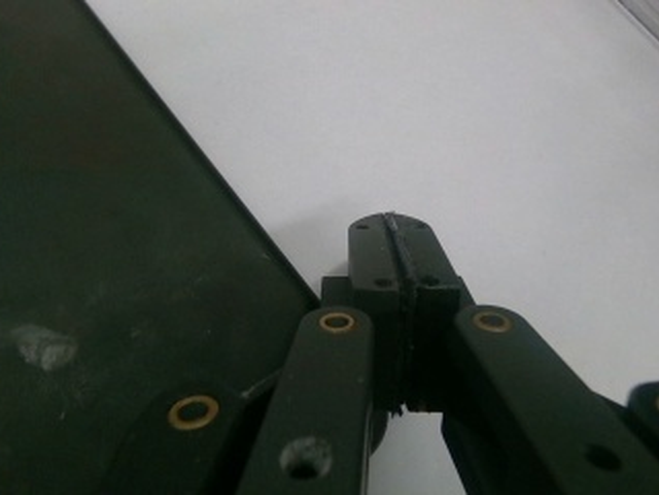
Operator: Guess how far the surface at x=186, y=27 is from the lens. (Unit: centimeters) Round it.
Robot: 13 cm.
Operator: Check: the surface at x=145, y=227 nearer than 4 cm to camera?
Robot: no
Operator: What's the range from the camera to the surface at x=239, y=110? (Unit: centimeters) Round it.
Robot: Approximately 12 cm.
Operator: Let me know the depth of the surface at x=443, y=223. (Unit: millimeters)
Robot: Maybe 128 mm.
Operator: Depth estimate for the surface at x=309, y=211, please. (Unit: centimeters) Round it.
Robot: About 12 cm from the camera.
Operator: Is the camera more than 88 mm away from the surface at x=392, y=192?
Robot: yes
